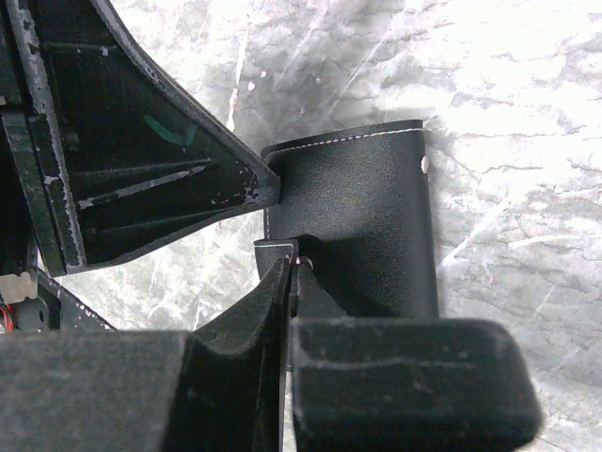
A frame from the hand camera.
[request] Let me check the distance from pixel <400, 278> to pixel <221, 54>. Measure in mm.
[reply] 136 millimeters
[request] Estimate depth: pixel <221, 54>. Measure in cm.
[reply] 18.1 centimeters
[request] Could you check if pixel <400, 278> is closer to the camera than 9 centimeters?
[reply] no
